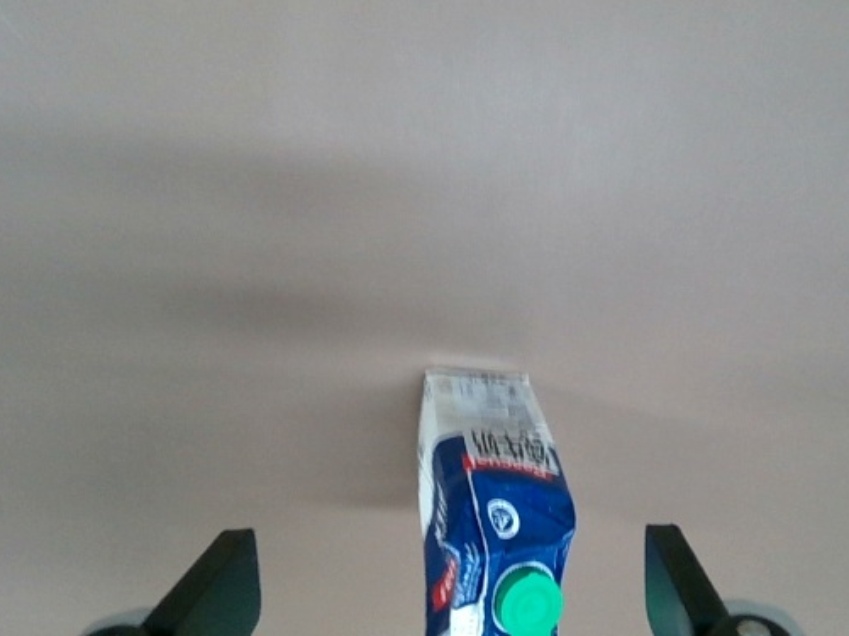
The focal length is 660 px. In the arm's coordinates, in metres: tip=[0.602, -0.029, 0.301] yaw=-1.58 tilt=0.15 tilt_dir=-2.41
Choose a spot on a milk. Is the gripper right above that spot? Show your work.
Milk: pixel (492, 541)
Spot straight below the gripper: (432, 287)
Error right in the image ≈ 0.022 m
Error up in the image ≈ -0.082 m
Image right, in the arm's axes = (cos(yaw), sin(yaw)) = (cos(-1.58), sin(-1.58)) = (-0.009, -1.000)
Image up, in the arm's axes = (-sin(yaw), cos(yaw)) = (1.000, -0.009)
Move = error right × image right + error up × image up = 0.022 × (-0.009, -1.000) + (-0.082) × (1.000, -0.009) = (-0.082, -0.021) m
Goal = tip + move = (0.602, -0.029) + (-0.082, -0.021) = (0.520, -0.050) m
Distance to move = √((-0.082)² + (-0.021)²) = 0.085 m
Lined up (within 0.02 m)? 0.085 ≥ 0.02, so no
